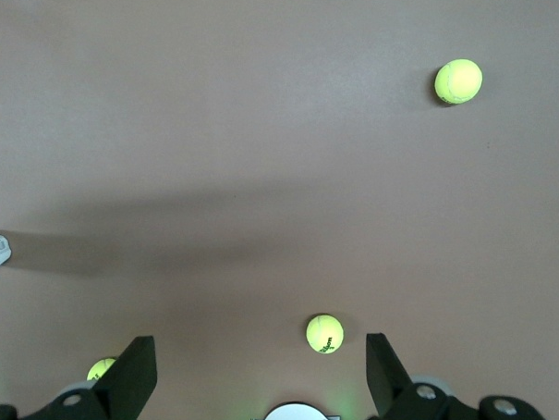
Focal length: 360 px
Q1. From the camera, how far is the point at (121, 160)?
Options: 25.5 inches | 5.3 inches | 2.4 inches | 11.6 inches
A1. 25.5 inches

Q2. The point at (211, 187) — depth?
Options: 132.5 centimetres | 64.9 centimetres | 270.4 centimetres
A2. 64.9 centimetres

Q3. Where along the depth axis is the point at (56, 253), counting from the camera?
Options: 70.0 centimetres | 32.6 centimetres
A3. 70.0 centimetres

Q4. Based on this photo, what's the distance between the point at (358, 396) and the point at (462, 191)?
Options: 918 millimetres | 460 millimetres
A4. 460 millimetres

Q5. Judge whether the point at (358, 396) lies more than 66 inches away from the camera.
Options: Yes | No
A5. No

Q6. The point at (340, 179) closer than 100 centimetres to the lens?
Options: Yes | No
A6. Yes

